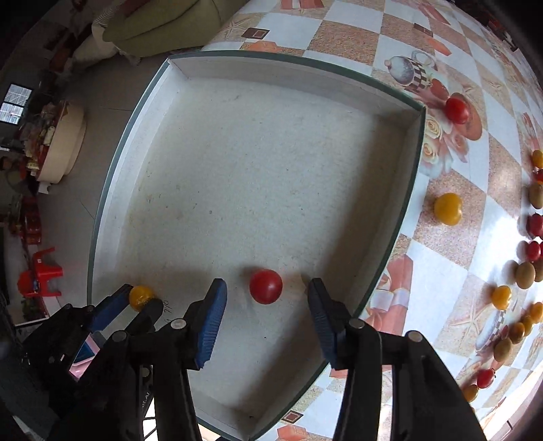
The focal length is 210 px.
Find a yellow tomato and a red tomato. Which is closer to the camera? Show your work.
Yellow tomato: pixel (141, 296), depth ≈ 14.5 cm
Red tomato: pixel (265, 286), depth ≈ 12.1 cm
Compare the depths: 12.1 < 14.5
Answer: red tomato
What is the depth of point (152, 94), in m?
0.134
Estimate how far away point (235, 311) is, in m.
0.141
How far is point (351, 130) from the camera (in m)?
0.123
